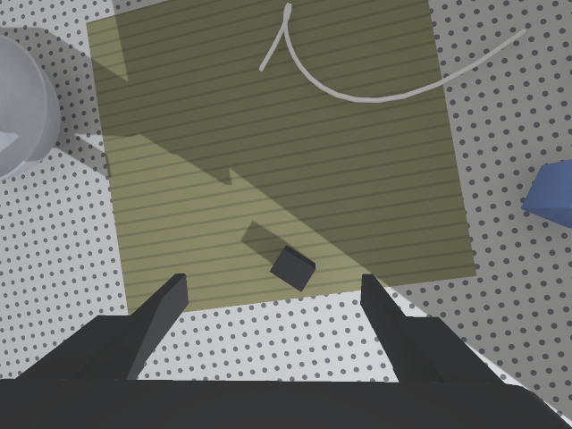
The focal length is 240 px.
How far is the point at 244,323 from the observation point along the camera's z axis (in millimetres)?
257

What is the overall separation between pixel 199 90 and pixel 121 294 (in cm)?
24.7

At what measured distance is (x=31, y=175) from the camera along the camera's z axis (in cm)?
28.6

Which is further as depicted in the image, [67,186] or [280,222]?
[67,186]

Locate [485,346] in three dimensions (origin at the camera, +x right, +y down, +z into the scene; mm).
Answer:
(195, 128, 231)

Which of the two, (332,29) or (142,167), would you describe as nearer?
(332,29)

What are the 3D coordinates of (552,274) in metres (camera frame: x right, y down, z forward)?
(0.253, 0.057, 0.225)

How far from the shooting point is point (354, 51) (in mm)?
245

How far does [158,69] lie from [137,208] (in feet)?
0.524

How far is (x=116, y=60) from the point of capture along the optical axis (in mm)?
274

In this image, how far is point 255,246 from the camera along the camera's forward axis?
0.839 feet

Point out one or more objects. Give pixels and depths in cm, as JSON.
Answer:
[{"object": "bowl", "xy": [24, 111], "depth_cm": 28.2}, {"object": "block", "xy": [293, 268], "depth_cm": 22.2}]

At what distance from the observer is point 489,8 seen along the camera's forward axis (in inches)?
9.13

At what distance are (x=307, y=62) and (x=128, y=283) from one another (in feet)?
1.033

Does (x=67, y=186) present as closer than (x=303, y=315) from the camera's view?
No

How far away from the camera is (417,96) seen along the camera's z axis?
0.782ft

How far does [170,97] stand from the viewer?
26.7cm

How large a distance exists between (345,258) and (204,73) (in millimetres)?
253
